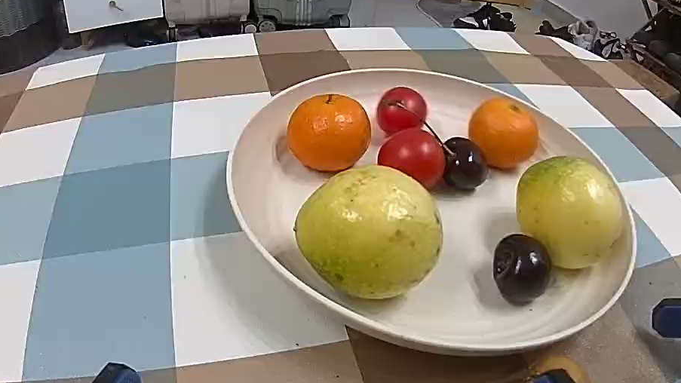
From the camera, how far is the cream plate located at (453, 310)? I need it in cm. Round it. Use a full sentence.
Seen from the camera, the cream plate located at (453, 310) lies at a depth of 23 cm.
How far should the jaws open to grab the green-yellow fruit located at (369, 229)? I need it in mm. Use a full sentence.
To grasp the green-yellow fruit located at (369, 229), the gripper must open about 61 mm.
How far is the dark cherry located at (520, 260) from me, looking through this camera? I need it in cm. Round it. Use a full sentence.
The dark cherry located at (520, 260) lies at roughly 22 cm from the camera.
